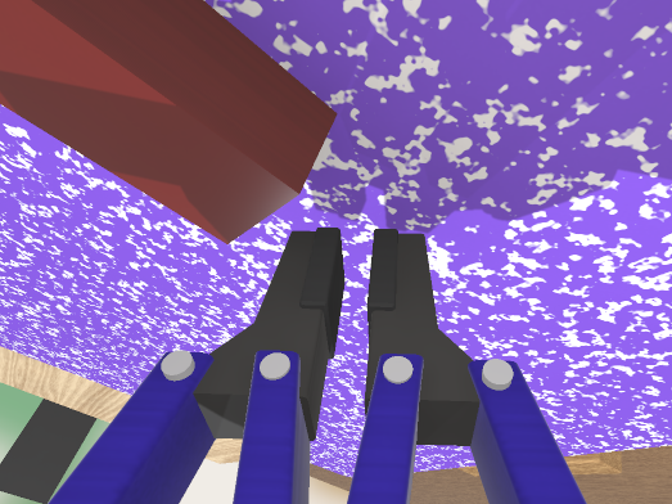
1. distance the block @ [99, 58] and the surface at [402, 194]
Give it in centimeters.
6.1 centimeters
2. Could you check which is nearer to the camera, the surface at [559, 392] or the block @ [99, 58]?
The block @ [99, 58]
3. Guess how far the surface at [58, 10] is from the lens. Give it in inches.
2.7 inches
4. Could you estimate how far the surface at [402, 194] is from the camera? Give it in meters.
0.108 meters
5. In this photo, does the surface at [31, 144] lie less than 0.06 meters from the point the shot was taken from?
No
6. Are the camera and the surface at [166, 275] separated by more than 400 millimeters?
No
